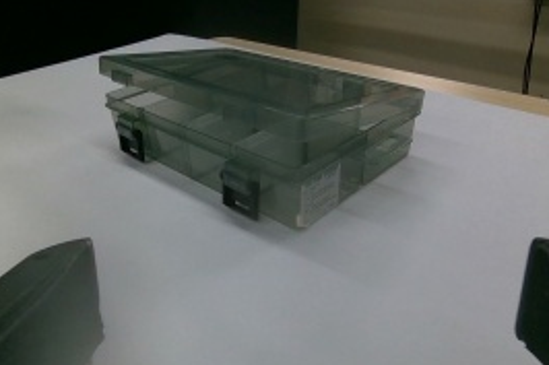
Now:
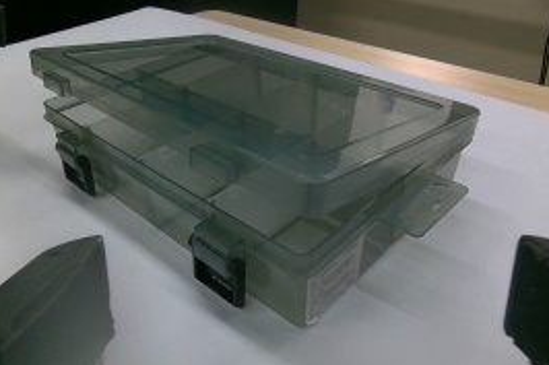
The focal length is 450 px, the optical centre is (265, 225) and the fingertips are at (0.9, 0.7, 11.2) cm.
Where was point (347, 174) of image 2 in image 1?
[329, 115]
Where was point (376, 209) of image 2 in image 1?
[350, 149]
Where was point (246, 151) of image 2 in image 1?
[261, 105]
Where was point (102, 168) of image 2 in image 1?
[150, 143]
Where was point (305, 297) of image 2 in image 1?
[300, 201]
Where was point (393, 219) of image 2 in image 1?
[362, 157]
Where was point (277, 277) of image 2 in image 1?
[280, 190]
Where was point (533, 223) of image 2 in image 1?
[476, 175]
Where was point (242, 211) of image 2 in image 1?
[257, 150]
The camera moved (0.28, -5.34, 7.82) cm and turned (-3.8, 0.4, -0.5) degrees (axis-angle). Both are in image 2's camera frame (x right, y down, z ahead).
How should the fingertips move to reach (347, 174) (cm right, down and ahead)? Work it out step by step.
Match in image 1: (329, 115)
Lens distortion: small
Corrected for the turn = (329, 115) rotated by (3.8, -0.4, 0.5) degrees = (328, 83)
Shift in y = 83 - 174 = -91 px
Pixels from centre = 83 - 225 = -142 px
Depth = (focal length · move down - pixels from centre · move ahead) / shift = (450 · (-5.34) - (-142) · 7.82) / (-91) = (-2403 - (-1110.44)) / (-91) = -1292.56 / (-91) = 14.2 cm
Right of the camera = (x - centre x) · depth / focal length = (347 - 265) · 14.2 / 450 = 2.6 cm
Down from the camera = (y - centre y) · depth / focal length = (174 - 225) · 14.2 / 450 = -1.6 cm
From the fingertips = (right, down, depth) - fingertips = (2.6, -1.6, 14.2) - (0.9, 0.7, 11.2) = (1.7, -2.3, 3.0) cm
Between the fingers? no
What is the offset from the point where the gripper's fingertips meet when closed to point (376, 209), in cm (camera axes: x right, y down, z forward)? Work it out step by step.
Match in image 1: (350, 149)
Lens distortion: small
Corrected for the turn = (350, 149) rotated by (3.8, -0.4, 0.5) degrees = (349, 119)
Shift in y = 119 - 209 = -90 px
Pixels from centre = 119 - 225 = -106 px
Depth = (focal length · move down - pixels from centre · move ahead) / shift = (450 · (-5.34) - (-106) · 7.82) / (-90) = (-2403 - (-828.92)) / (-90) = -1574.08 / (-90) = 17.5 cm
Right of the camera = (x - centre x) · depth / focal length = (376 - 265) · 17.5 / 450 = 4.3 cm
Down from the camera = (y - centre y) · depth / focal length = (209 - 225) · 17.5 / 450 = -0.6 cm
From the fingertips = (right, down, depth) - fingertips = (4.3, -0.6, 17.5) - (0.9, 0.7, 11.2) = (3.4, -1.3, 6.3) cm
Between the fingers? no
